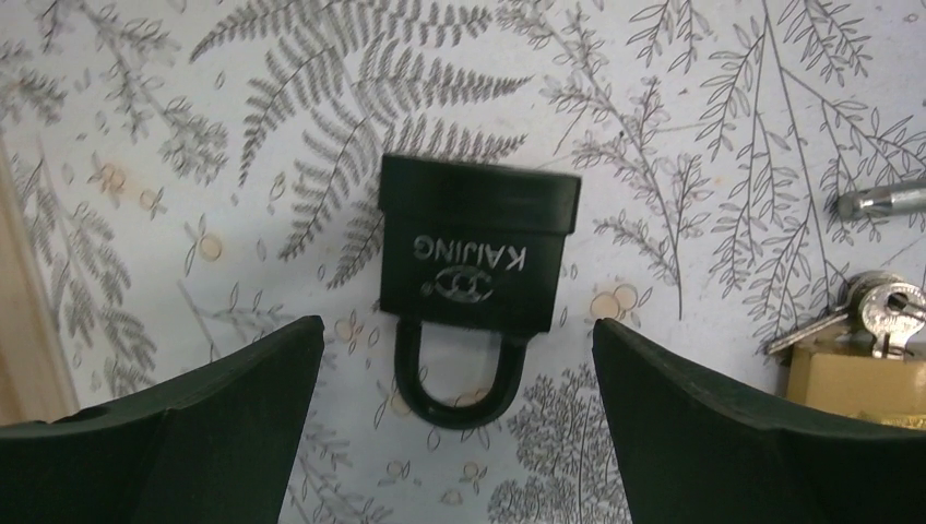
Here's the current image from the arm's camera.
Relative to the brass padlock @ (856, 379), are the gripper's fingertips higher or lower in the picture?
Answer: In the picture, the gripper's fingertips appear higher than the brass padlock @ (856, 379).
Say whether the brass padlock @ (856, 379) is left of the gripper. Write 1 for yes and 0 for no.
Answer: 0
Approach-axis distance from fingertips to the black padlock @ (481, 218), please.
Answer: That'd be 0.4 in.
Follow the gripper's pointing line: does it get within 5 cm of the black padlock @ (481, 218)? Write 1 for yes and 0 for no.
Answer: 1
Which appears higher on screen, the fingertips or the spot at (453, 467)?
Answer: In the photo, the fingertips appear higher than the spot at (453, 467).
